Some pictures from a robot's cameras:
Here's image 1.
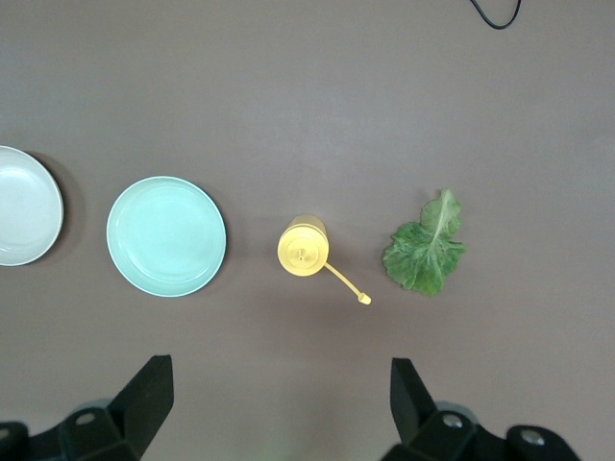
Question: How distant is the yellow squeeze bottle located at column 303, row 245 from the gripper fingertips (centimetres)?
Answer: 28.5 cm

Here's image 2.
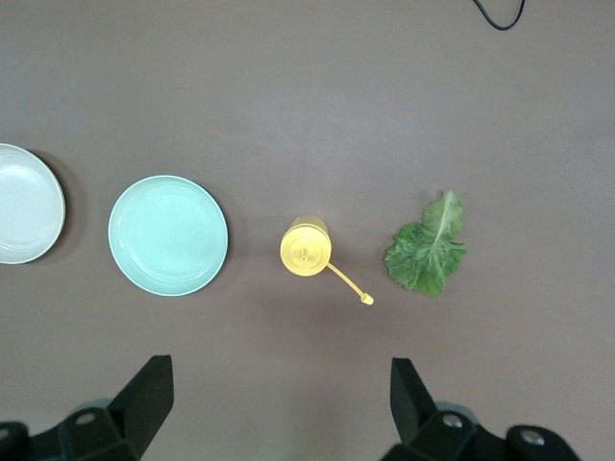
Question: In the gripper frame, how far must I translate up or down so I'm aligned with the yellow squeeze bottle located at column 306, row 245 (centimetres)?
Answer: up 1.1 cm

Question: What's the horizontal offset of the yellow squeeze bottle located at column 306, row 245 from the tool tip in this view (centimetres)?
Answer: right 0.9 cm

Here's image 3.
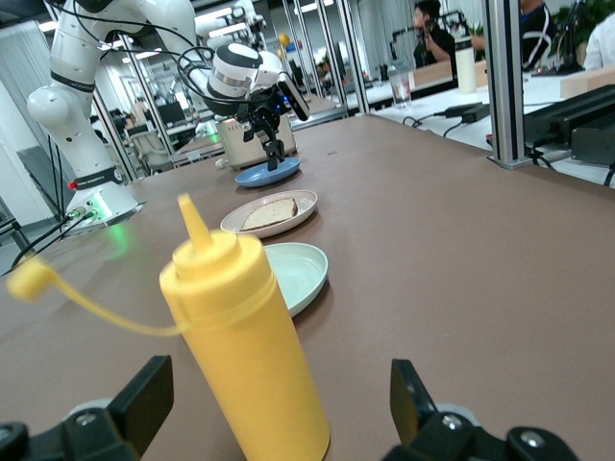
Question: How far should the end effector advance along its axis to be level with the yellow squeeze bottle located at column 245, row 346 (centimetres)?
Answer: 4.0 cm

